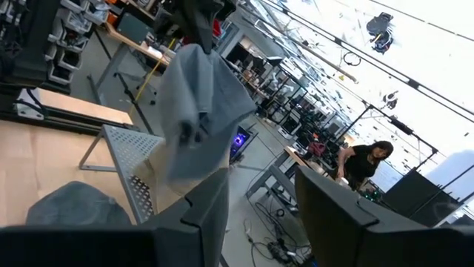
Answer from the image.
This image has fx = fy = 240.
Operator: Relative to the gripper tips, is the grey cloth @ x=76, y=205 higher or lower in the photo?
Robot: Lower.
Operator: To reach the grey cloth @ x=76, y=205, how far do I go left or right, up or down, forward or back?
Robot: 298 millimetres to the left, 209 millimetres down, 253 millimetres forward.
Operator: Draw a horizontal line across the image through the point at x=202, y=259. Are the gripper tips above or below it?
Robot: Above.
